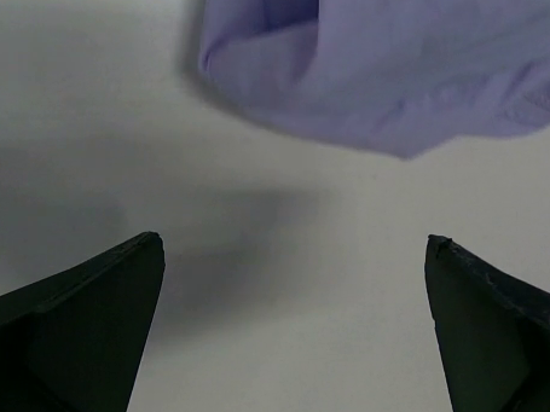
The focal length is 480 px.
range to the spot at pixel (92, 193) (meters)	0.176
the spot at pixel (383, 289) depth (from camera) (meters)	0.255
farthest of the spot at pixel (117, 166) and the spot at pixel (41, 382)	spot at pixel (117, 166)
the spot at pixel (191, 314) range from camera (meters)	0.214
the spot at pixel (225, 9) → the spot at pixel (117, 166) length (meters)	0.068
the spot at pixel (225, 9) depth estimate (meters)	0.150
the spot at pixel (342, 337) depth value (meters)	0.258
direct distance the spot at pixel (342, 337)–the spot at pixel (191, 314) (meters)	0.089
